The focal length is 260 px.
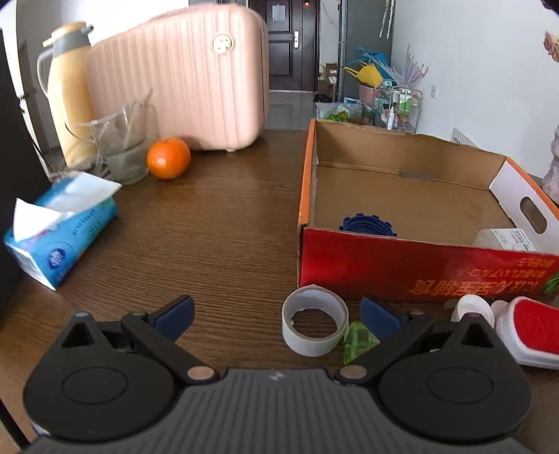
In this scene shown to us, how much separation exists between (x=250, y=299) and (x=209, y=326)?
0.040 m

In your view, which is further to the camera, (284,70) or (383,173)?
(284,70)

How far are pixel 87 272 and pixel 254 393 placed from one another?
25.6cm

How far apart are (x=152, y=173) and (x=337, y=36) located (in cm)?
447.2

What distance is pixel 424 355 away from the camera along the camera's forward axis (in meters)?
0.060

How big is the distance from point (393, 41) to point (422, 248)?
2.928 m

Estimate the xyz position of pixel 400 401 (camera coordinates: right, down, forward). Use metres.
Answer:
(0.028, 0.038, 0.045)

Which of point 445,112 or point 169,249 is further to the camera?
point 445,112

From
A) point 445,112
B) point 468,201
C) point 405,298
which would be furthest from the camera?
point 445,112

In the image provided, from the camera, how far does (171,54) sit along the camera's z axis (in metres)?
0.282

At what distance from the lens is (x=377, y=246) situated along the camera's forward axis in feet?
0.501

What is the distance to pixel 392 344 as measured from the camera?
7.1 cm

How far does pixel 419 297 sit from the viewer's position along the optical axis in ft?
0.605

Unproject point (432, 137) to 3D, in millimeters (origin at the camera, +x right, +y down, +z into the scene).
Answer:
(216, -133, 302)

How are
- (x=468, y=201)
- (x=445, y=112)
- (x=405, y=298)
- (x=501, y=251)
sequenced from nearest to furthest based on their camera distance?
(x=501, y=251)
(x=405, y=298)
(x=468, y=201)
(x=445, y=112)

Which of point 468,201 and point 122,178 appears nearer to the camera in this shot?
point 468,201

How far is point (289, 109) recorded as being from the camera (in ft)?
10.832

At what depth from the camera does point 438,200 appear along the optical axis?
0.996 ft

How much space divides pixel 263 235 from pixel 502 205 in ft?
1.205

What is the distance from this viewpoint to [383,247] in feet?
0.500

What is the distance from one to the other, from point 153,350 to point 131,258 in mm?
202

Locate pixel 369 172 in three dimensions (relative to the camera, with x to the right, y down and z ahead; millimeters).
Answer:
(130, -86, 351)

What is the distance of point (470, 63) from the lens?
858 mm
